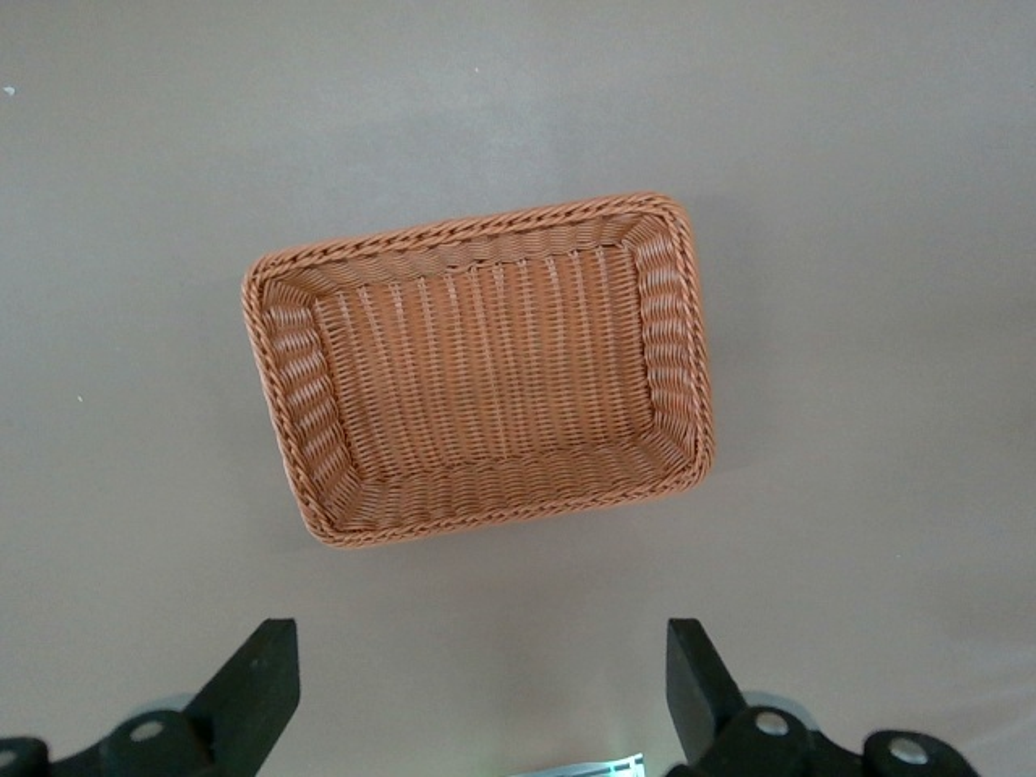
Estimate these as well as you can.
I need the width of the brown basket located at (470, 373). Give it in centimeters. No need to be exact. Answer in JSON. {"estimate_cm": 24}
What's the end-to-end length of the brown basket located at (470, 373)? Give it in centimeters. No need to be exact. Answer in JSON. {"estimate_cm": 34}
